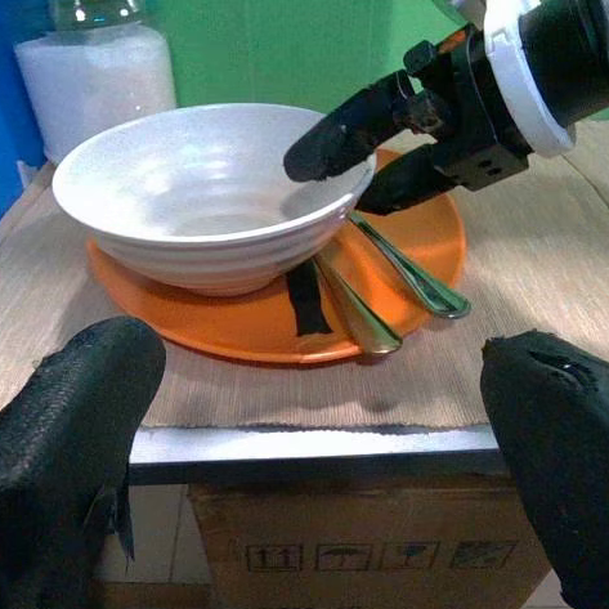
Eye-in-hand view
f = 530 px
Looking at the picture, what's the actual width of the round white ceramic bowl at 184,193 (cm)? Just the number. 13.2
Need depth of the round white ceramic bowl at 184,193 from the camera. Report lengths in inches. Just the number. 12.6
